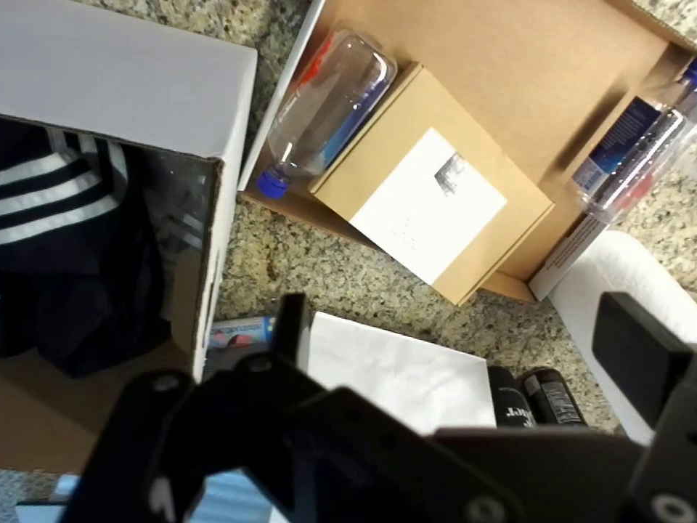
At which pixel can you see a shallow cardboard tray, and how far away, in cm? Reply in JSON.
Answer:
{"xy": [513, 43], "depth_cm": 51.0}

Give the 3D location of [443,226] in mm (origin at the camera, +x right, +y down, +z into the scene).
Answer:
(103, -38, 575)

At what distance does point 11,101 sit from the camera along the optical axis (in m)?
0.289

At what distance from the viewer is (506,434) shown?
0.098 meters

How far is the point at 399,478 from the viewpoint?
77mm

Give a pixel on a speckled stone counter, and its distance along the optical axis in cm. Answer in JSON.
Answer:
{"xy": [265, 250], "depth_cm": 63.4}

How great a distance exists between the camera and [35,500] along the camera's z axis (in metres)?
0.718

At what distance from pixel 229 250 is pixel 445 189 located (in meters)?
0.259

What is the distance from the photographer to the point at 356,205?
0.545 meters

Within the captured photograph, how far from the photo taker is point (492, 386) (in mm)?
692

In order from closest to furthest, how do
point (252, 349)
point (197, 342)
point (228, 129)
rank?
point (228, 129) < point (197, 342) < point (252, 349)

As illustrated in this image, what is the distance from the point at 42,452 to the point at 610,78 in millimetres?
632

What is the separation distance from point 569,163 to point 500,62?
0.147 metres

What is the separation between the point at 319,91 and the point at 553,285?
378 mm

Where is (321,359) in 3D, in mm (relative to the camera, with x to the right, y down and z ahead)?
(-31, 115, 621)

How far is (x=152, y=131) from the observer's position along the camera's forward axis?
0.305 metres

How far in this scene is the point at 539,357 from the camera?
78.1cm

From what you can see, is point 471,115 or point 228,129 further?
point 471,115

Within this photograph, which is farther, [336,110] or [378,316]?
[378,316]
